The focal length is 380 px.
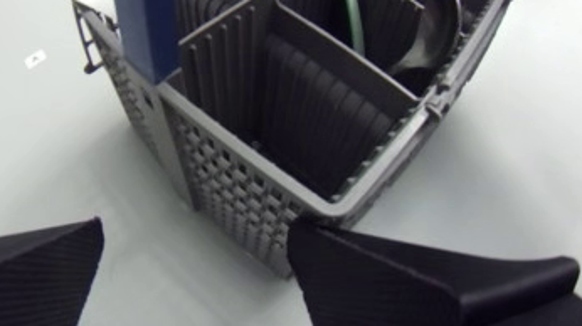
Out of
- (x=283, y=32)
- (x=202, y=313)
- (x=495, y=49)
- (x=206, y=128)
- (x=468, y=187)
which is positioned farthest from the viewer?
(x=495, y=49)

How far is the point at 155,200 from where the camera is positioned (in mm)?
212

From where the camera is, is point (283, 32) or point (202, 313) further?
point (202, 313)

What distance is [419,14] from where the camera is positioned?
0.165m

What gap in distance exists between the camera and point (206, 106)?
0.168 meters

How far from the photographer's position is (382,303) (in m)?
0.069

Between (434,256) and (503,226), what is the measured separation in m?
0.203

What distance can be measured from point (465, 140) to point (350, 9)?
0.468 ft

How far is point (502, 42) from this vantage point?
0.320 meters

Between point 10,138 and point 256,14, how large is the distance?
200 mm

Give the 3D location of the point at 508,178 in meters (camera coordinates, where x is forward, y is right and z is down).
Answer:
(0.250, 0.164, 0.015)

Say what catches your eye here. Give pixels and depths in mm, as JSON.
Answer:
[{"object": "cutlery basket", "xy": [313, 96], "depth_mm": 168}]

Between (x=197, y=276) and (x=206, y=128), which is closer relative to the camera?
(x=206, y=128)

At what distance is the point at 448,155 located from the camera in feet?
0.826

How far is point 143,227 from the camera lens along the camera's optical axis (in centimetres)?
20.4

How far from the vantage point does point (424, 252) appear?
7.4 cm

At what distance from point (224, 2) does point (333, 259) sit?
4.94 inches

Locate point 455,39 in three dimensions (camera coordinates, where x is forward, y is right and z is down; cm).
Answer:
(14.5, 7.2, -4.9)
